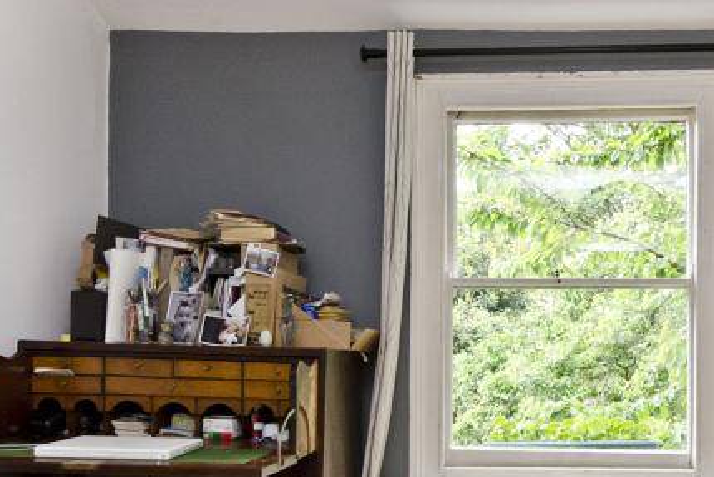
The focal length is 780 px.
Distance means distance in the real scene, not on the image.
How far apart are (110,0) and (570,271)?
87.5 inches

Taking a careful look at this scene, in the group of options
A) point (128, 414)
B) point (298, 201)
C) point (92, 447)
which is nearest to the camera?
point (92, 447)

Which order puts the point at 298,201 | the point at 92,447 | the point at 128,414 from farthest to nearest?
1. the point at 298,201
2. the point at 128,414
3. the point at 92,447

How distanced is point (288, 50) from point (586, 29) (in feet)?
4.25

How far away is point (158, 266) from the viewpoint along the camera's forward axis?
3.30m

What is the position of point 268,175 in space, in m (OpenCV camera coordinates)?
(-0.35, -0.25, 3.67)

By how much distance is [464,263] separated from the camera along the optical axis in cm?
341

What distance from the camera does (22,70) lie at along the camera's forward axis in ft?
11.0

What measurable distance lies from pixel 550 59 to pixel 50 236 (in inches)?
83.8

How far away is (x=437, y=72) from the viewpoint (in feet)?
11.6

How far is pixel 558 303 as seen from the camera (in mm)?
3263

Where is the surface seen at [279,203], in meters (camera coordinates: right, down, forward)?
(-0.30, -0.13, 3.63)

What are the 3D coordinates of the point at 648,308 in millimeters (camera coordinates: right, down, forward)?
(1228, 282, 3145)

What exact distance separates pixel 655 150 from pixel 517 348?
3.39 feet

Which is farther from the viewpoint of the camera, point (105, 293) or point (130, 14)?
point (130, 14)

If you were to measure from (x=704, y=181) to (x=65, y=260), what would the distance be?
2.62 metres

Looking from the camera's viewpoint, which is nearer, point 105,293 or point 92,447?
point 92,447

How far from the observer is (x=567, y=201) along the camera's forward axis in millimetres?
3332

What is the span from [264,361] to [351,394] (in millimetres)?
459

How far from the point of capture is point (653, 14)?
3213mm

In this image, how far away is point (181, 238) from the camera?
10.9ft

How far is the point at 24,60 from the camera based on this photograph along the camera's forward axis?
3.37 meters
